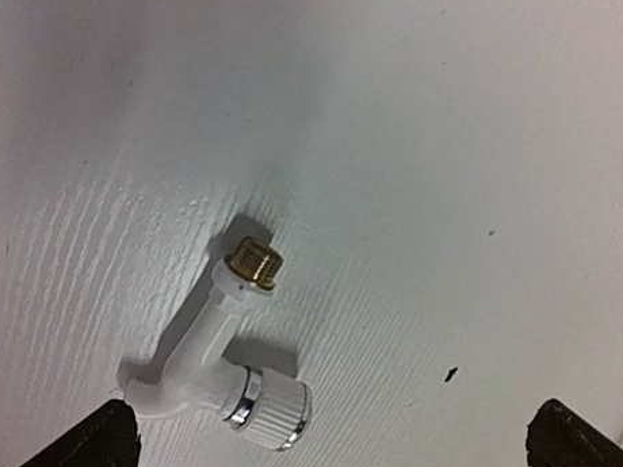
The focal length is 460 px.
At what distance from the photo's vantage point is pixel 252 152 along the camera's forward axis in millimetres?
198

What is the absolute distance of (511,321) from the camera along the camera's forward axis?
0.279 m

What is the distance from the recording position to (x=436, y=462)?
0.305m

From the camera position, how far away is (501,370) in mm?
292

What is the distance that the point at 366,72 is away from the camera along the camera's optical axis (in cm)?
20.0

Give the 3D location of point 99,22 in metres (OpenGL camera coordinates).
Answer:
(-0.088, 0.084, -0.161)

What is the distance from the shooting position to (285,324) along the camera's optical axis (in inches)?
9.03

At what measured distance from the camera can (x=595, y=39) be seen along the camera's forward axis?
231mm

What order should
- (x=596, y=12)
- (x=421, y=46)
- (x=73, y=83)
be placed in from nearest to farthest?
1. (x=73, y=83)
2. (x=421, y=46)
3. (x=596, y=12)

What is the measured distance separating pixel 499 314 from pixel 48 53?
0.928 feet

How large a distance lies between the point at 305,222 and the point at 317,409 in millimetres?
114

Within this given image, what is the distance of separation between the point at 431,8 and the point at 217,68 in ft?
0.348

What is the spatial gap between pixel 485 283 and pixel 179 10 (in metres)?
0.219

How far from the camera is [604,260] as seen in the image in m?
0.293

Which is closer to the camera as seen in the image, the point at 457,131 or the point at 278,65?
the point at 278,65

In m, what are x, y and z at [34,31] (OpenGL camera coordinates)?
(-0.116, 0.080, -0.154)

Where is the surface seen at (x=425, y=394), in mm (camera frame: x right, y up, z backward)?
(71, -103, -276)

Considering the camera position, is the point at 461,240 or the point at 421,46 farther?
the point at 461,240

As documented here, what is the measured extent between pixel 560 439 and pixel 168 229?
17.0 cm

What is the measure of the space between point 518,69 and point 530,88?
1.4 cm

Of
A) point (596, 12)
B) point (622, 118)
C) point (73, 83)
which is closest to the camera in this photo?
point (73, 83)

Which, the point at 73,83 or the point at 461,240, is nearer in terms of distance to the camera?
the point at 73,83

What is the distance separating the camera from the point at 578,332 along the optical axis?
309mm
